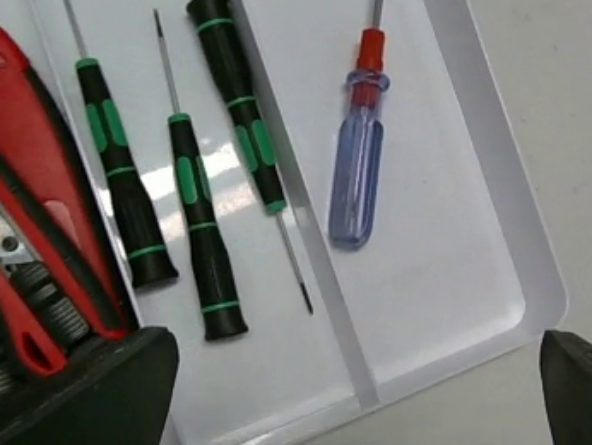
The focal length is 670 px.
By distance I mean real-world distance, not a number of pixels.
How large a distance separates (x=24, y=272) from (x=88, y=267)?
0.021 m

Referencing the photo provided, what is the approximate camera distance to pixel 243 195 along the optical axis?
0.310 metres

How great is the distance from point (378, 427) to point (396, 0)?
0.211 m

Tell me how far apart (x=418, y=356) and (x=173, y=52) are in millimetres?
180

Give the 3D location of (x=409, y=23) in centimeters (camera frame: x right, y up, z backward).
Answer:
(5.8, 10.1, -34.4)

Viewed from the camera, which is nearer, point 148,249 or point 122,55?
point 148,249

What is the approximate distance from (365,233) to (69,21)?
15.7cm

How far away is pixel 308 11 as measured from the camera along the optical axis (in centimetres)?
33.2

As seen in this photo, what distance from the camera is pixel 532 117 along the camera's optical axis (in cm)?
35.3

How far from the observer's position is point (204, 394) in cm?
29.2

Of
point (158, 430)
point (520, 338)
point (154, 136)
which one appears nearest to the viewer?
point (158, 430)

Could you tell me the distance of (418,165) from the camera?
0.332 meters

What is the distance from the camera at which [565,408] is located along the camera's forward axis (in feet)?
0.407

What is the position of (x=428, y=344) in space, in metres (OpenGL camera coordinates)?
(0.064, -0.059, -0.319)

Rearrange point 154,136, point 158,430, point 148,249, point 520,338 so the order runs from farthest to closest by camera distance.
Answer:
1. point 520,338
2. point 154,136
3. point 148,249
4. point 158,430

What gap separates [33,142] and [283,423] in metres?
0.154

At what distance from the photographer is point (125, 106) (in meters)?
0.305

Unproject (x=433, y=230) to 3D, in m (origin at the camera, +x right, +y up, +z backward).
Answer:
(0.068, -0.004, -0.329)

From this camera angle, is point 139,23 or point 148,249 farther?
point 139,23

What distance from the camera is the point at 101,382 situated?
11.7 centimetres

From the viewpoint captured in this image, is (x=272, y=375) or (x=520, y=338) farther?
(x=520, y=338)

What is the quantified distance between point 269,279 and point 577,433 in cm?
20.2

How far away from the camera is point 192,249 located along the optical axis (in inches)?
11.49
